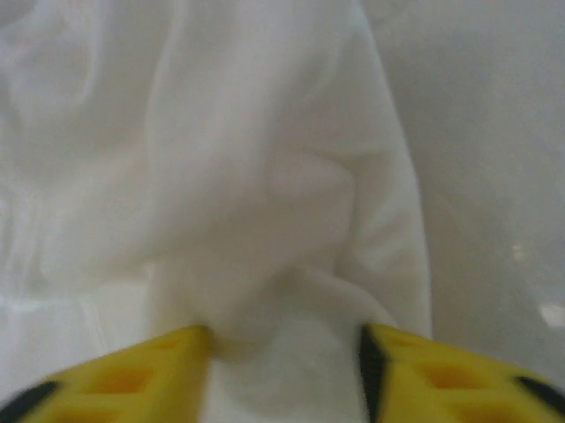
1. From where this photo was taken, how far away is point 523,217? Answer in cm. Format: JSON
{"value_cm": 7.8}
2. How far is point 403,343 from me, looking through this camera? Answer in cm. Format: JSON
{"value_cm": 7.8}
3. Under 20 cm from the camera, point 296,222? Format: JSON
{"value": true}
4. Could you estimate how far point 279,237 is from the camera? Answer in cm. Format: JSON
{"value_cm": 8.9}
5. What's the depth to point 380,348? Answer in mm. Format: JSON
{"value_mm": 77}
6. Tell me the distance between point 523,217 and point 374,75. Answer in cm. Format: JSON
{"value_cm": 4.7}
